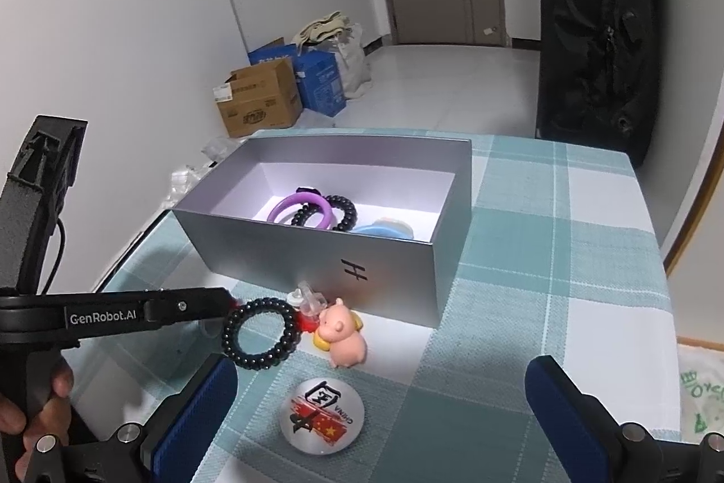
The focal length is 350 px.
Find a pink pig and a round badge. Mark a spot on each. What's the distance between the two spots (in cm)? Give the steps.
Pink pig: pixel (338, 337), depth ≈ 17.1 cm
Round badge: pixel (322, 415), depth ≈ 15.2 cm
Offset across the image ≈ 3.6 cm
Depth offset = 17.1 − 15.2 = 1.9 cm
Distance = √(offset across the image² + depth offset²) = √(3.6² + 1.9²) = 4.1 cm
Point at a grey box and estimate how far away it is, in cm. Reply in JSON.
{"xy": [416, 181], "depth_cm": 23.6}
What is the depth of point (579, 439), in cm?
6.5
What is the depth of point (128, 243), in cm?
90.7
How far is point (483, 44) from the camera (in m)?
2.041
